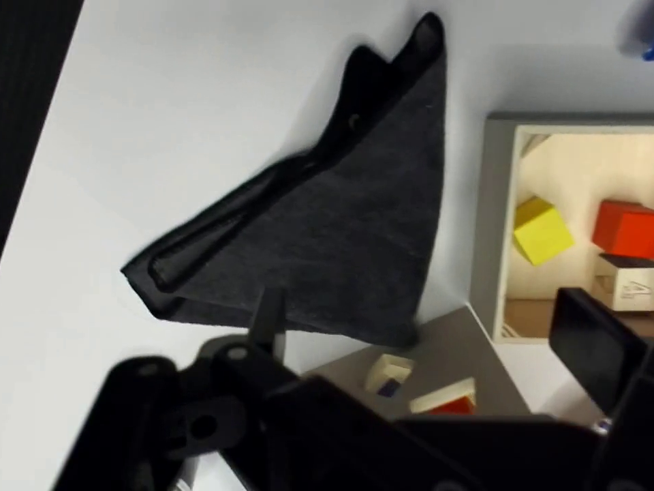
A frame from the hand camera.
[request] For my depth test, please say which of the surface at 548,318 and the surface at 251,352 is the farther object.
[reply] the surface at 548,318
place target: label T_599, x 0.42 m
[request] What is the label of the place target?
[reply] T_599
[request] Judging by depth only, is the surface at 443,45 nearer to the viewer than the surface at 181,418?
[reply] nope
[request] How far off is the open wooden tray at pixel 498,225 from the surface at 443,45? In metres, please.
[reply] about 0.111 metres
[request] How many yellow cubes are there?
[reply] There is one yellow cube.
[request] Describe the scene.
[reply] A dark folded cloth lies on a white surface, with black gripper parts along the bottom of the view. To the right is an open box holding a few blocks, including a yellow one and a red one. Near the bottom, a grey surface or container holds a couple of small pale items.
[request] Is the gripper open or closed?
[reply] It's open.
